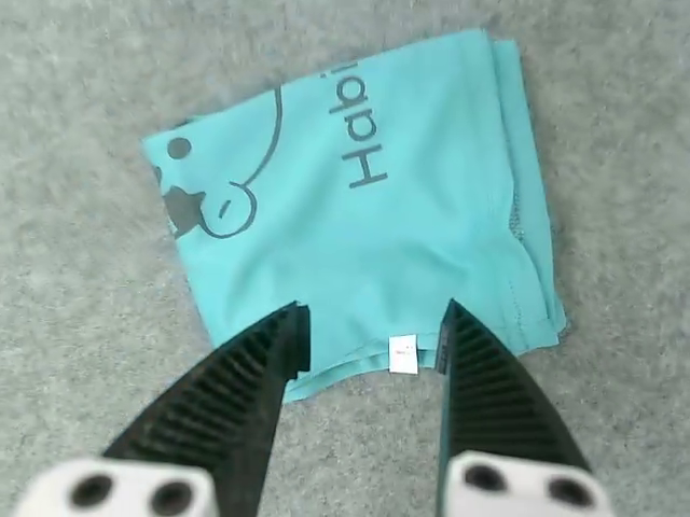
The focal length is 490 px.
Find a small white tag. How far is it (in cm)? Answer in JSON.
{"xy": [403, 353], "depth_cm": 22.6}
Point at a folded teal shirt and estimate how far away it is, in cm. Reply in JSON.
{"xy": [356, 236], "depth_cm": 22.5}
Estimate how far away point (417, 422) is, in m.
0.26
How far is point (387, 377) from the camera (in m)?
0.25
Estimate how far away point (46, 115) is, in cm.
23.8
